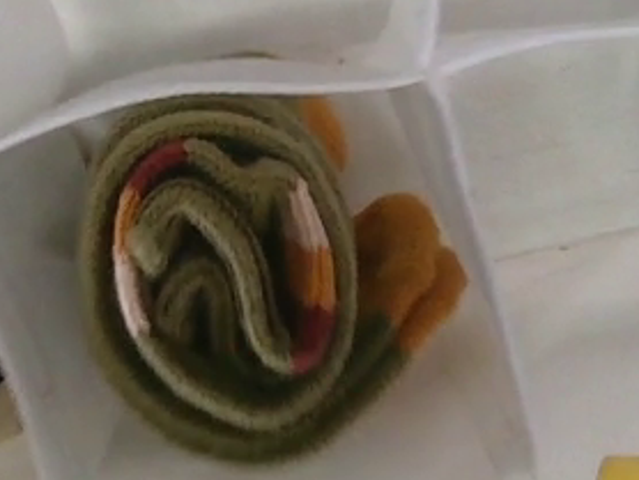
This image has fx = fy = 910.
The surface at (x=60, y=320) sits 155 millimetres from the camera.
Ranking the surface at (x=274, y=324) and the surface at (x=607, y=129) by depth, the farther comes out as the surface at (x=607, y=129).
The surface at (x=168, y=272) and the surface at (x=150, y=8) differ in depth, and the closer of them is the surface at (x=168, y=272).
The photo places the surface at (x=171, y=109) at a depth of 138 millimetres.
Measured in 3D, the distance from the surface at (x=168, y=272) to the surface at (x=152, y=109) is 26 millimetres.
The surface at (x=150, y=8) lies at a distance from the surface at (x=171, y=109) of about 92 millimetres.
